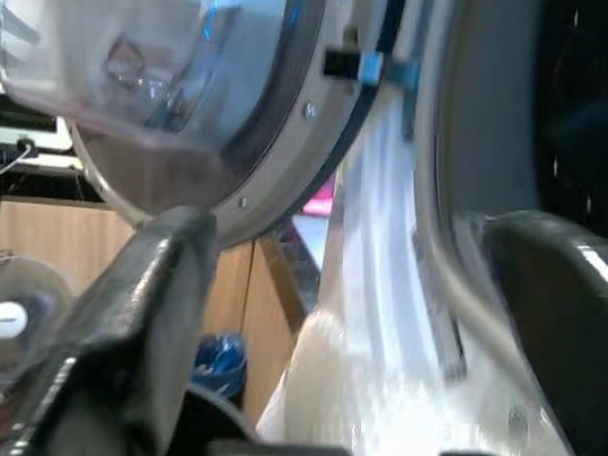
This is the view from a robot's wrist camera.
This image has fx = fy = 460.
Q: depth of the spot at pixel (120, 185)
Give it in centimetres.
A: About 48.0 centimetres.
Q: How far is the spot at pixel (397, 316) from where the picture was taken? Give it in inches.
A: About 10.8 inches.
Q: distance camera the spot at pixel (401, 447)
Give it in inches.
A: About 9.1 inches.
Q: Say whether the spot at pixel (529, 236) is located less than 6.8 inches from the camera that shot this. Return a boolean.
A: True
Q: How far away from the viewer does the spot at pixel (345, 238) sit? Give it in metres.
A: About 0.323 metres.
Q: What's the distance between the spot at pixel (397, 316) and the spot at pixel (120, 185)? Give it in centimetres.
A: About 34.0 centimetres.
